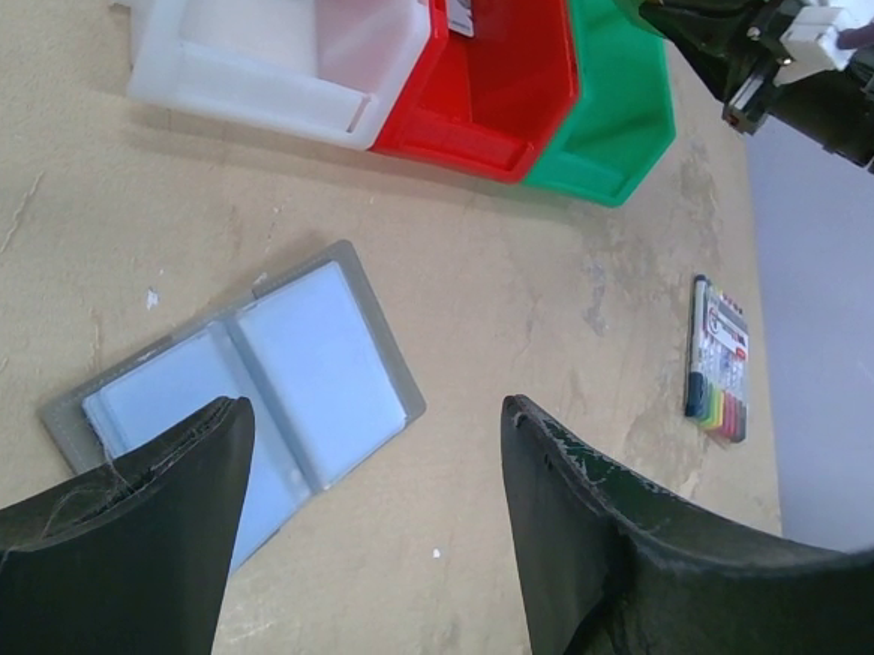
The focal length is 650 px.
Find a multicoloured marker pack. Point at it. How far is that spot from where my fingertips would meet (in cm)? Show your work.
Where the fingertips would meet: pixel (374, 410), depth ≈ 14.8 cm
Multicoloured marker pack: pixel (717, 378), depth ≈ 60.7 cm
Forward = object depth - fingertip depth = 60.7 - 14.8 = 45.9 cm
Right of the fingertips ≈ 30.0 cm
Down from the fingertips ≈ 4.8 cm
Total distance = √(forward² + right² + down²) = √(45.9² + 30.0² + 4.8²) = 55.0 cm
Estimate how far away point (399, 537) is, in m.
0.35
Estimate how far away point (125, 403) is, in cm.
24.9
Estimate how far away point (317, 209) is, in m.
0.34
